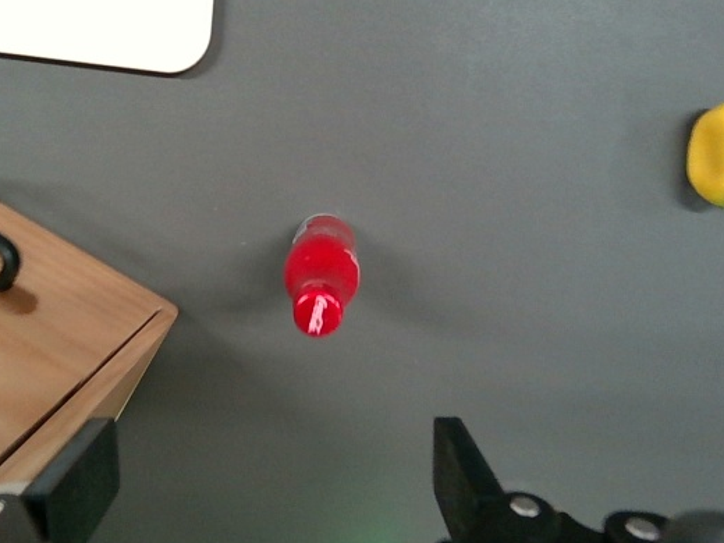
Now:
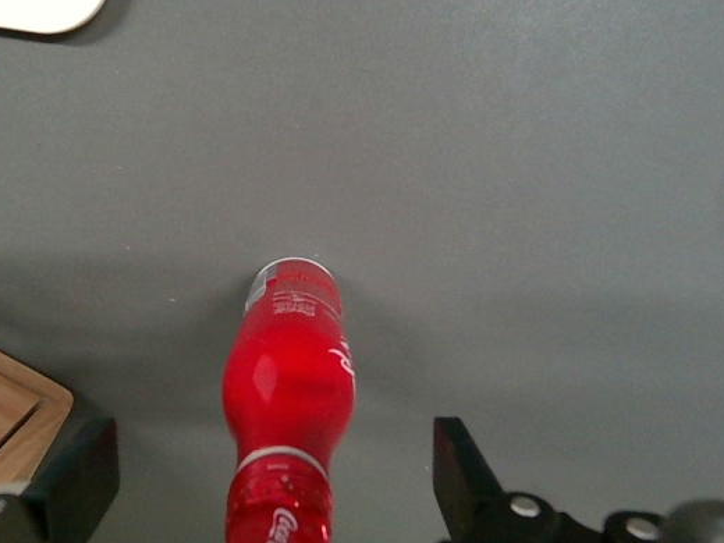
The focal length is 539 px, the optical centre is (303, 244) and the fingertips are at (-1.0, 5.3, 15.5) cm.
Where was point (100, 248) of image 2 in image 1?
[197, 209]
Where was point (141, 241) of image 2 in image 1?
[223, 204]
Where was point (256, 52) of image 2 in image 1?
[300, 81]
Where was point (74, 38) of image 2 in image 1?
[184, 75]
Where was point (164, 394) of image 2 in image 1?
[237, 307]
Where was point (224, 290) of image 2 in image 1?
[277, 236]
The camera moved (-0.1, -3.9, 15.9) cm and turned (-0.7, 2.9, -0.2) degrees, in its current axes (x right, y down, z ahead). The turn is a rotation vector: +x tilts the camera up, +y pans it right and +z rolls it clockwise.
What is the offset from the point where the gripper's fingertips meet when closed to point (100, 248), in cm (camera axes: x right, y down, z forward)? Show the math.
Match in image 1: (197, 209)
Lens distortion: small
Corrected for the turn = (197, 209) rotated by (0.7, -2.9, 0.2) degrees = (168, 202)
Parallax in x = 168 - 100 = 68 px
Pixels from centre = 168 - 303 = -135 px
Depth = (focal length * move right - pixels from centre * move ahead) / parallax = (539 * (-0.1) - (-135) * 15.9) / 68 = (-53.9 - (-2146.5)) / 68 = 2092.6 / 68 = 30.8 cm
Right of the camera = (x - centre x) * depth / focal length = (100 - 303) * 30.8 / 539 = -11.6 cm
Down from the camera = (y - centre y) * depth / focal length = (248 - 244) * 30.8 / 539 = 0.2 cm
Offset = (right, down, depth) - fingertips = (-11.6, 0.2, 30.8) - (-1.0, 5.3, 15.5) = (-10.6, -5.1, 15.3) cm
Would closing now pinch that exact spot? no
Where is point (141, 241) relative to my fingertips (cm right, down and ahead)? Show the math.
Match in image 1: (223, 204)
Lens distortion: small
Corrected for the turn = (223, 204) rotated by (0.7, -2.9, 0.2) degrees = (195, 197)
Parallax in x = 195 - 141 = 54 px
Pixels from centre = 195 - 303 = -108 px
Depth = (focal length * move right - pixels from centre * move ahead) / parallax = (539 * (-0.1) - (-108) * 15.9) / 54 = (-53.9 - (-1717.2)) / 54 = 1663.3 / 54 = 30.8 cm
Right of the camera = (x - centre x) * depth / focal length = (141 - 303) * 30.8 / 539 = -9.3 cm
Down from the camera = (y - centre y) * depth / focal length = (241 - 244) * 30.8 / 539 = -0.2 cm
Offset = (right, down, depth) - fingertips = (-9.3, -0.2, 30.8) - (-1.0, 5.3, 15.5) = (-8.3, -5.5, 15.3) cm
Would closing now pinch that exact spot? no
